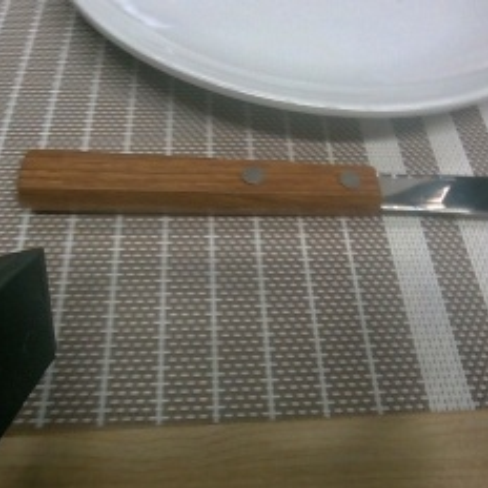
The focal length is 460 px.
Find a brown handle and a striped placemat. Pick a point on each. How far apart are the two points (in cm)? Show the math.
Brown handle: pixel (74, 181), depth ~ 11.8 cm
Striped placemat: pixel (234, 318), depth ~ 11.5 cm
Gap in the image plane ~ 5.4 cm
Depth gap = 11.8 - 11.5 = 0.3 cm
Total distance = sqrt(gap in the image plane**2 + depth gap**2) = sqrt(5.4**2 + 0.3**2) = 5.4 cm
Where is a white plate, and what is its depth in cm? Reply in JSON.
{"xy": [364, 57], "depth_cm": 16.6}
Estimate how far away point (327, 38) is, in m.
0.170
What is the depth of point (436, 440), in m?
0.104
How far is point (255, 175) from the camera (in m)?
0.124
